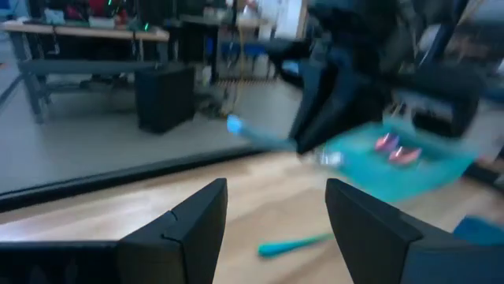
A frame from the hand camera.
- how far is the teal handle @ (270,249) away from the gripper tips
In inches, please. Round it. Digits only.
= 8
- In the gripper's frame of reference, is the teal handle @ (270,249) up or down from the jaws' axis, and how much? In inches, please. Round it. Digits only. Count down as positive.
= 6
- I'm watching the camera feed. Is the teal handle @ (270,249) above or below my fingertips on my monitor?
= below
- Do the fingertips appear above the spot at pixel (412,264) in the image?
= yes
